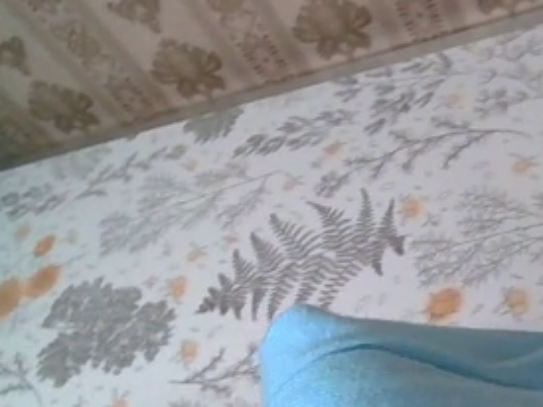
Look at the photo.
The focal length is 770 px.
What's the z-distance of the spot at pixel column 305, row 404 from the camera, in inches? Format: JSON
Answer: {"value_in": 3.8}
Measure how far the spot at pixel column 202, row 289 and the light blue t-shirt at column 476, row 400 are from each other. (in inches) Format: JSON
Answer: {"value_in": 18.8}
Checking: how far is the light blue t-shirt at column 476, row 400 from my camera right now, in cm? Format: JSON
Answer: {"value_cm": 9.6}
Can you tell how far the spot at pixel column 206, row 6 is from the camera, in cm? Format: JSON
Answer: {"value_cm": 64.4}
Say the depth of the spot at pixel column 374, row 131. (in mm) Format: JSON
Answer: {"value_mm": 575}
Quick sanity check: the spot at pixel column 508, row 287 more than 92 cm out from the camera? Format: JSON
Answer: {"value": false}
